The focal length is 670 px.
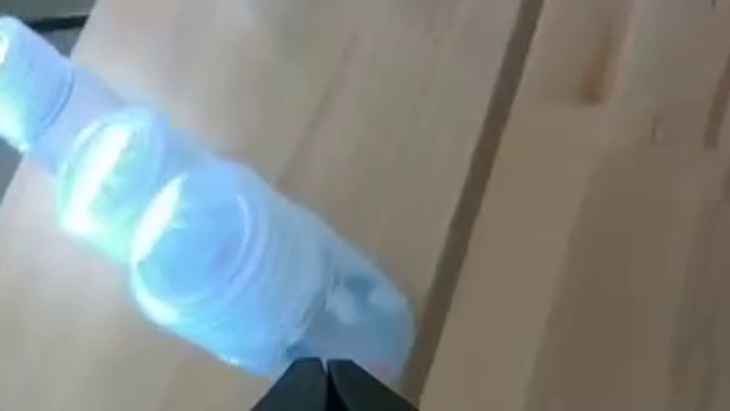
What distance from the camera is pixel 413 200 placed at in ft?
0.56

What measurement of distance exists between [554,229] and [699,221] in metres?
0.06

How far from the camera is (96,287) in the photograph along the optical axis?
208 mm

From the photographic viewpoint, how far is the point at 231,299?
4.21 inches

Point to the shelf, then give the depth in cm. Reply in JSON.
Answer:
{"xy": [229, 84], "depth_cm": 22.2}

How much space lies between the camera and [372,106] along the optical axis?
0.621 ft

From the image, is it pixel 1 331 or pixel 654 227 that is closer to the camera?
pixel 1 331

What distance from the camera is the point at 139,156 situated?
0.430 ft

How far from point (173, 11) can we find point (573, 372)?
211 millimetres

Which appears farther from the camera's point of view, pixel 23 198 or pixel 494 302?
pixel 494 302

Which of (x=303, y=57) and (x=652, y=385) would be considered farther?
(x=652, y=385)

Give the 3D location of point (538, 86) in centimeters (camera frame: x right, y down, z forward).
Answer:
(8.2, -5.6, 34.5)

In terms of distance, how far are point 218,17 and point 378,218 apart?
0.11m

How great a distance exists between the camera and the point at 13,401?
7.99 inches

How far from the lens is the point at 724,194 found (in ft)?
0.93

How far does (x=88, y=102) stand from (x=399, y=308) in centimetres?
12.0

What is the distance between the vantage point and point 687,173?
0.29 m

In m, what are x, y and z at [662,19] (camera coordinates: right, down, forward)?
(0.132, -0.082, 0.331)
